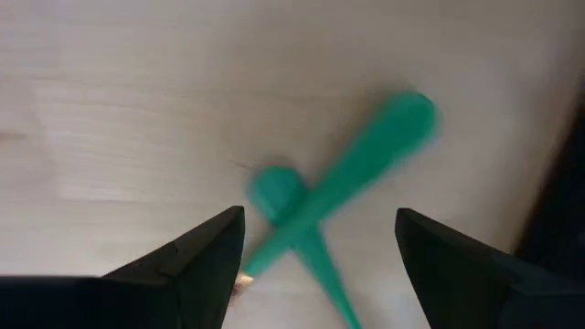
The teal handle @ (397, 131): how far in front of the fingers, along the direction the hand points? Approximately 1.8 cm
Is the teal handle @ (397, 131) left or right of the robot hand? Right
